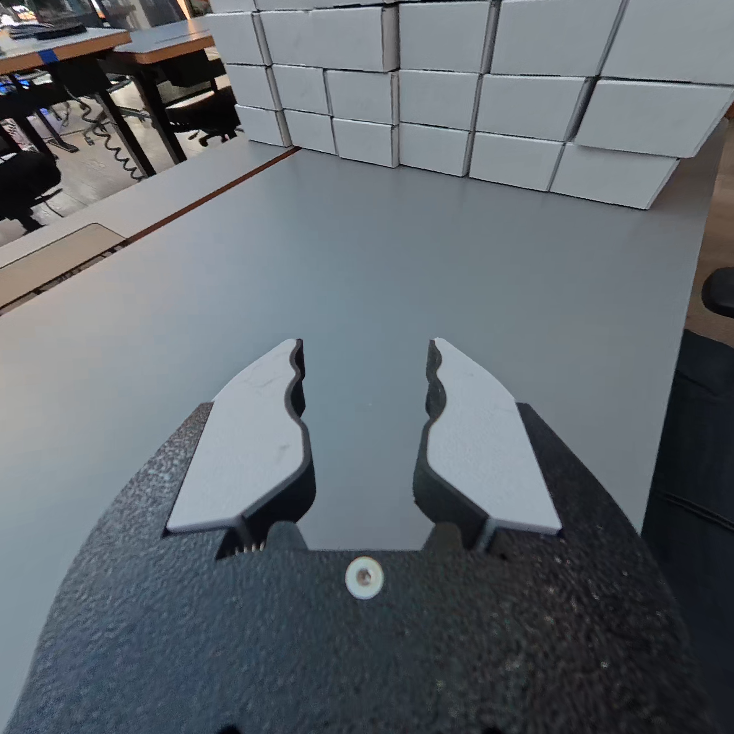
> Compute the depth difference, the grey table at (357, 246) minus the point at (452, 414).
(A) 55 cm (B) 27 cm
(B) 27 cm
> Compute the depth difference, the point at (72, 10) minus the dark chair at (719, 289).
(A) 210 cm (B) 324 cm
(A) 210 cm
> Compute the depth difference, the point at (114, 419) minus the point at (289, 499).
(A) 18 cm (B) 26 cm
(A) 18 cm
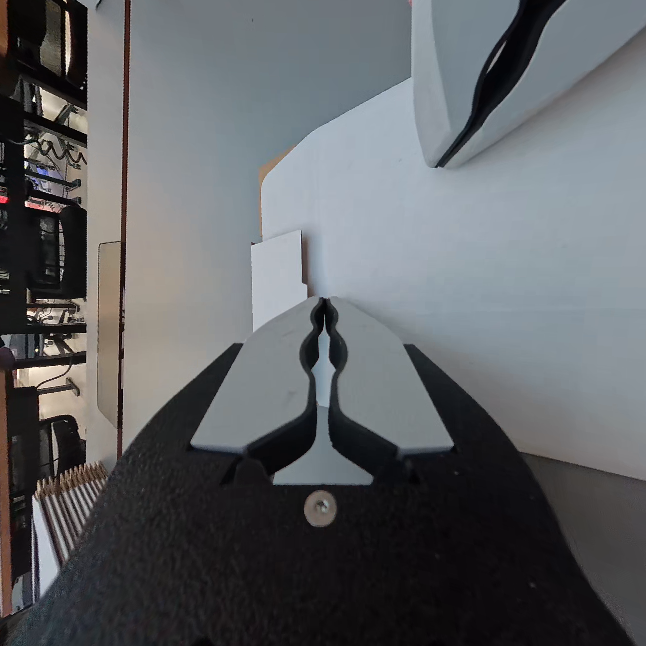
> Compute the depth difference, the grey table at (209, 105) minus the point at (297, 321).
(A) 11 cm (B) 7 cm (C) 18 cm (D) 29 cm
(A) 11 cm
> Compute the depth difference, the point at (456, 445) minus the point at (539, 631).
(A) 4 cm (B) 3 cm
(B) 3 cm
